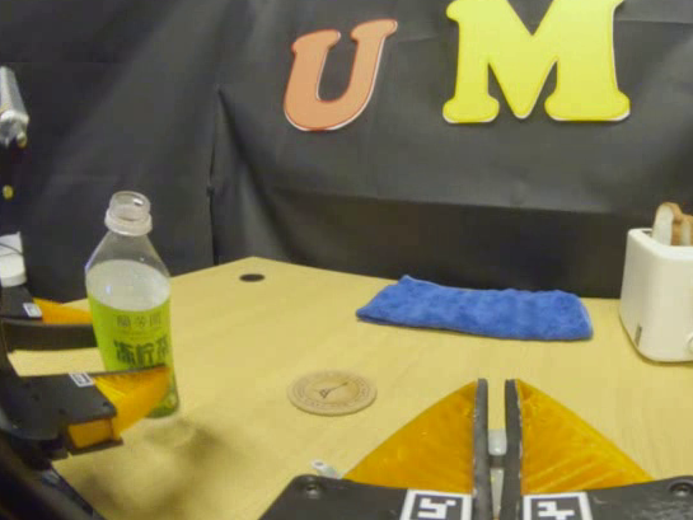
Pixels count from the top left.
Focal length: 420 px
The spot at pixel 640,267 further away than the spot at pixel 296,262?
=> No.
closer one? the spot at pixel 355,56 / the blue cloth at 474,312
=> The blue cloth at 474,312.
Locate the coaster and estimate the distance from the camera (centimetres).
=> 331,393, 42 cm
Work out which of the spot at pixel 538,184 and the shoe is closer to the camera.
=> I can't tell, because I don't see any shoe.
